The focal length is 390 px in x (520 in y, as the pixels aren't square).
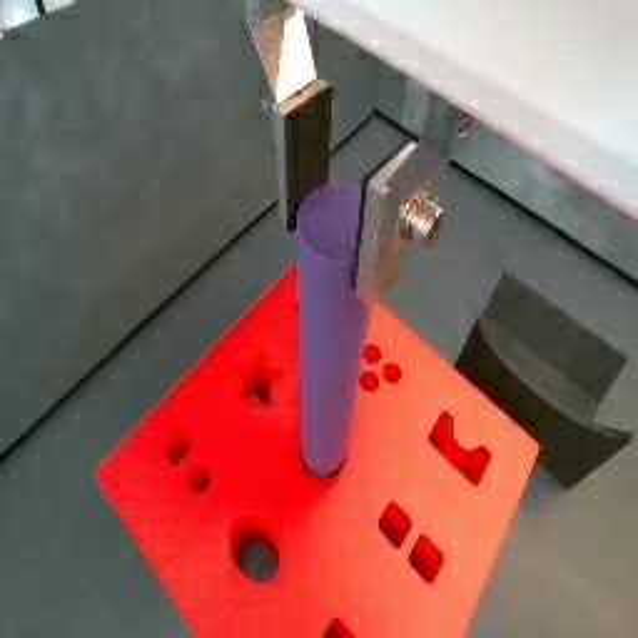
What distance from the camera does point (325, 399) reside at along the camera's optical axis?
207mm

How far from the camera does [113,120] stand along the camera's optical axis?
13.89 inches

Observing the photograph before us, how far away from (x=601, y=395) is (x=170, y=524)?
1.242 feet

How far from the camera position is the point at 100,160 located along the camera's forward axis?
0.347 metres

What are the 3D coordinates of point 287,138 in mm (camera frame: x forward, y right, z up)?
(139, -8, 49)

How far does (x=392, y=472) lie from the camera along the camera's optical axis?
0.903ft

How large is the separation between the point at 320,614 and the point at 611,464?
28.1 centimetres

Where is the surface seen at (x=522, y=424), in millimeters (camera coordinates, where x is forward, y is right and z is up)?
(328, 178, -66)

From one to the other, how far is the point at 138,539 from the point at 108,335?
16.4 cm

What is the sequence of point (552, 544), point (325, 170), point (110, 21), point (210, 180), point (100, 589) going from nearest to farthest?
1. point (325, 170)
2. point (100, 589)
3. point (552, 544)
4. point (110, 21)
5. point (210, 180)

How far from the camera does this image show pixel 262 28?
0.125 metres

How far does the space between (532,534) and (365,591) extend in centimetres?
15.8

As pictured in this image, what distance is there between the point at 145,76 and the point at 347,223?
313mm

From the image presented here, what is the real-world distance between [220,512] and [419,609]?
0.437ft

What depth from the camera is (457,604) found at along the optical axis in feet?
0.783

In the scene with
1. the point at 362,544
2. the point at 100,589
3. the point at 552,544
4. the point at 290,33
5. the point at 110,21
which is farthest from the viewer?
the point at 110,21

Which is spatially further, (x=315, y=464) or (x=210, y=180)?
(x=210, y=180)

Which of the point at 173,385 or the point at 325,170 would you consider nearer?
the point at 325,170

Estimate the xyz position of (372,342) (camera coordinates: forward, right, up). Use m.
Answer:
(0.324, 0.051, -0.013)

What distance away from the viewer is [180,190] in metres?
0.395

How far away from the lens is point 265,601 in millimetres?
234

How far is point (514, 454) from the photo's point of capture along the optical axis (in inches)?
11.26

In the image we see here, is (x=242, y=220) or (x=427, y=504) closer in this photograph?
(x=427, y=504)
